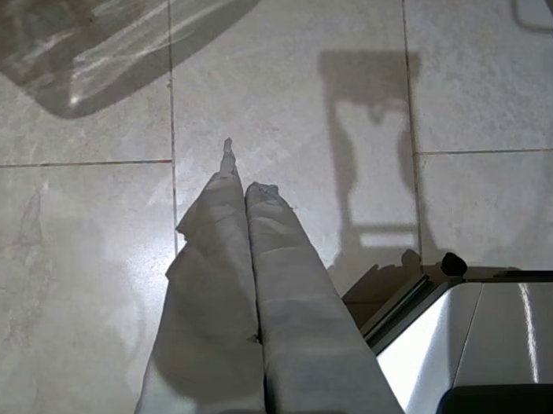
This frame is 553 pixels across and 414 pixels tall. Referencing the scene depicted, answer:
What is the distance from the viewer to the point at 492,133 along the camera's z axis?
2.528 feet

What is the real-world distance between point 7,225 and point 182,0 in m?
0.394

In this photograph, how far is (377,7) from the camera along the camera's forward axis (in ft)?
2.501

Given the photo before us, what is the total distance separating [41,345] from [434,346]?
476mm

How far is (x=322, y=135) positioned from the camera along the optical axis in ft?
2.388

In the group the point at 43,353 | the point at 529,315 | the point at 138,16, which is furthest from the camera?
the point at 138,16

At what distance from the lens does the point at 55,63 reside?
2.209 feet

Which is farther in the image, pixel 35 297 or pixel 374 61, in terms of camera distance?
pixel 374 61

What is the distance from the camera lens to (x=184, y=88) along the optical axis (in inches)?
27.60

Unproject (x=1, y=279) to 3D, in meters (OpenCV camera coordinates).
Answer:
(-0.364, 0.096, 0.631)

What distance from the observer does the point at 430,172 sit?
2.456 ft

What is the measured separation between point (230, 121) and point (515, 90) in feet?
1.329

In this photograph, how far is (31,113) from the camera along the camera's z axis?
66.1 cm

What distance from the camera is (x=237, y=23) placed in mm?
724

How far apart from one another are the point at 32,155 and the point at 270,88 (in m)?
0.339

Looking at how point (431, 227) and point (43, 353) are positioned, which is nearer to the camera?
point (43, 353)

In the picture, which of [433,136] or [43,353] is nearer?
[43,353]

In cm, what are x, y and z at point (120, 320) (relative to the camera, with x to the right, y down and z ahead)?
(-20.6, 15.0, 65.3)

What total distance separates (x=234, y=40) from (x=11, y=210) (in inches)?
15.14

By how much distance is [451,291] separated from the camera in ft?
1.542

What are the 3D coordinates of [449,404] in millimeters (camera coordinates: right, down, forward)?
(146, 171, 463)

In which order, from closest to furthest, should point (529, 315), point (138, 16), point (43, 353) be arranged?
point (529, 315) → point (43, 353) → point (138, 16)

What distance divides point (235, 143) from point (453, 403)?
0.413 m
